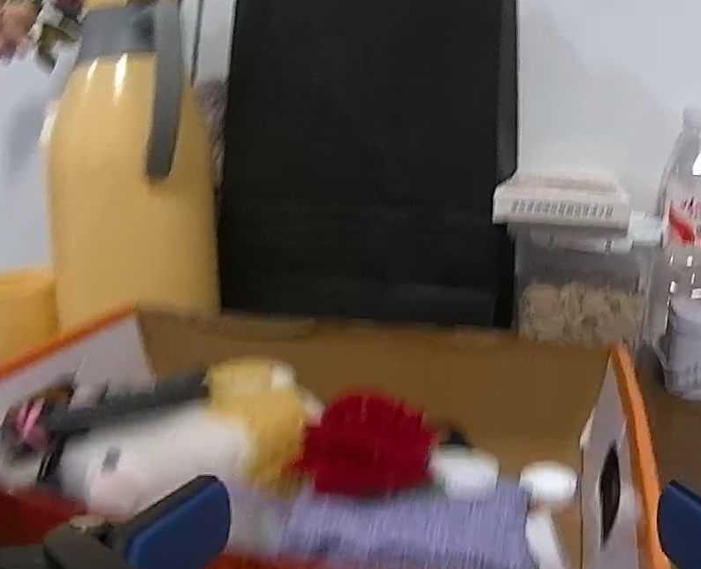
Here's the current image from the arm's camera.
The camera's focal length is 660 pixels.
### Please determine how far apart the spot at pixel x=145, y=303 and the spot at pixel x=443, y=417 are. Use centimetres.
The distance is about 23.8 cm.

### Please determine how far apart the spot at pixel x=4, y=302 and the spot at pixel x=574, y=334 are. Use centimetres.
The distance is about 46.1 cm.

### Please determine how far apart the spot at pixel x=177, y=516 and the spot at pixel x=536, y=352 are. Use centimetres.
The distance is about 29.3 cm.

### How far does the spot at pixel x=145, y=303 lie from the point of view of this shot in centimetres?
It's about 48.0 cm away.

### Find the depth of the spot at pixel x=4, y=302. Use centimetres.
The spot at pixel x=4, y=302 sits about 49.4 cm away.

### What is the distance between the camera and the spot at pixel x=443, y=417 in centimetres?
Approximately 39.8 cm.

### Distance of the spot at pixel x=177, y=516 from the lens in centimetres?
Somewhere near 11.1 cm.

